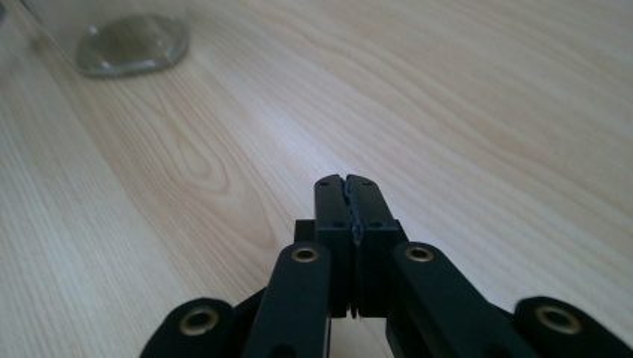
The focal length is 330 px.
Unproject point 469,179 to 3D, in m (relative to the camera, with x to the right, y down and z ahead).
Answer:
(0.076, 0.000, 0.159)

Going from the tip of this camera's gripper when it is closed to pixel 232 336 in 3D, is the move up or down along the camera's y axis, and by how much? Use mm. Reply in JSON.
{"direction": "down", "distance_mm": 19}

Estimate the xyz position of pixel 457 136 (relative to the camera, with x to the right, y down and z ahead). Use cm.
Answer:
(7.7, -2.3, 17.4)

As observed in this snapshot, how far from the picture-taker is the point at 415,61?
208 mm

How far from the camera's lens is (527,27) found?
229 millimetres

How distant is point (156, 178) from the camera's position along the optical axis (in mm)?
159

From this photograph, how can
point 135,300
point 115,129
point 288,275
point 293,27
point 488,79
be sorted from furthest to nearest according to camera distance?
point 293,27
point 488,79
point 115,129
point 135,300
point 288,275

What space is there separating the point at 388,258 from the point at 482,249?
86 mm

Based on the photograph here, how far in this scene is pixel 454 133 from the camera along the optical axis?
175 millimetres

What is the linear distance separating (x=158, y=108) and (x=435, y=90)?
0.163 meters

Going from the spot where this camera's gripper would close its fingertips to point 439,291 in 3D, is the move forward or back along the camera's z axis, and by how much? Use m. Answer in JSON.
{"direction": "back", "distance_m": 0.053}

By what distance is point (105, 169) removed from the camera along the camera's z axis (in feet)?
0.531

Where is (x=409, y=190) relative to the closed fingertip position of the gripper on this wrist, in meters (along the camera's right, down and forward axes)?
(0.036, -0.003, 0.043)

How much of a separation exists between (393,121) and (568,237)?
3.84 inches

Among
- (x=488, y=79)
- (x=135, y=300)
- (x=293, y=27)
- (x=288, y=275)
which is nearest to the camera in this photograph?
(x=288, y=275)

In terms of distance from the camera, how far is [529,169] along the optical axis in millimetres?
163

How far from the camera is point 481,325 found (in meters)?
0.051

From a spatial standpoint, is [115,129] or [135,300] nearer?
[135,300]

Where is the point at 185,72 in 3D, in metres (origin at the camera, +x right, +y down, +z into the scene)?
(-0.081, -0.067, 0.202)

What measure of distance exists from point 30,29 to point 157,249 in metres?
0.210

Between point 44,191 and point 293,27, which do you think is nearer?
point 44,191

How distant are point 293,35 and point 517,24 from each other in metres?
0.161

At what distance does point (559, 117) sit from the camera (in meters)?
0.182

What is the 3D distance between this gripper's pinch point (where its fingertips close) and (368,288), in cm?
3.8

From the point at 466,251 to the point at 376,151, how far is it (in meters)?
0.064

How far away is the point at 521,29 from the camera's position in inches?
8.96
